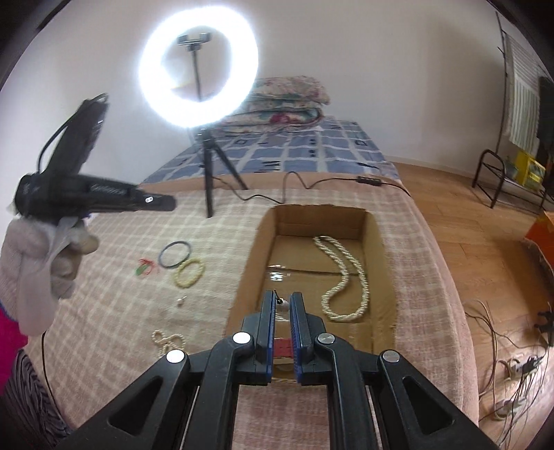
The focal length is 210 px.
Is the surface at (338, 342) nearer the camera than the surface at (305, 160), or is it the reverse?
surface at (338, 342)
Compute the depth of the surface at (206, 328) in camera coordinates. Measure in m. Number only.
0.261
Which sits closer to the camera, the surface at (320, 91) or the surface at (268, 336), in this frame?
surface at (268, 336)
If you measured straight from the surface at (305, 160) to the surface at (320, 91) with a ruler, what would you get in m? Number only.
0.505
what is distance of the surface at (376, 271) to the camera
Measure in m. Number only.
0.265
